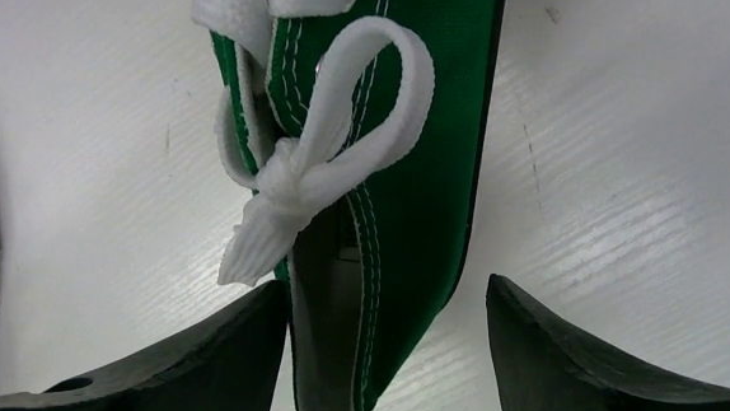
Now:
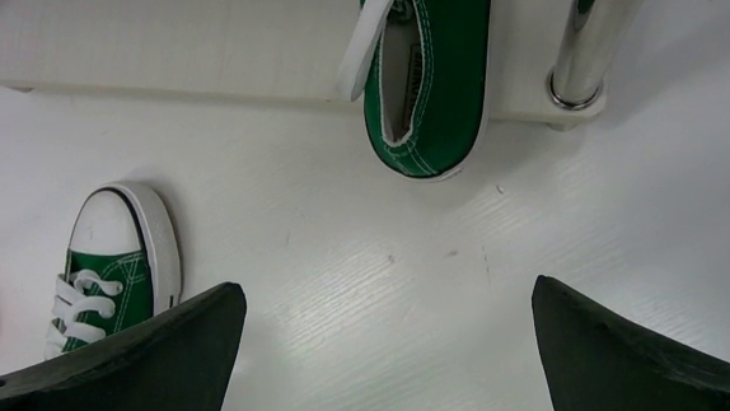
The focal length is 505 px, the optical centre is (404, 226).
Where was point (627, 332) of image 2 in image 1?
on the gripper
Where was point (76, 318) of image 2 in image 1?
out of view
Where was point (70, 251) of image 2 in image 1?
out of view
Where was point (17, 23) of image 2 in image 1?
out of view
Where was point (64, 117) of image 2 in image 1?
out of view
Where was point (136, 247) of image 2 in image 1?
out of view
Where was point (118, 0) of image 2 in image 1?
out of view
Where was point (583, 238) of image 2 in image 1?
[711, 95]
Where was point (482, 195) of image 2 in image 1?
[523, 27]
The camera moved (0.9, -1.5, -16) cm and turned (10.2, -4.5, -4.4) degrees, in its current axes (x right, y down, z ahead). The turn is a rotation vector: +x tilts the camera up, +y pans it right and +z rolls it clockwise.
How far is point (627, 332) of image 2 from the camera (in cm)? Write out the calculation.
In image 1: it moves with the camera, so can't triangulate
Estimated depth ~ 9.8 cm
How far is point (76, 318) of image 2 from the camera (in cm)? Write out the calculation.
In image 1: out of view, so can't triangulate
Estimated depth ~ 33.8 cm
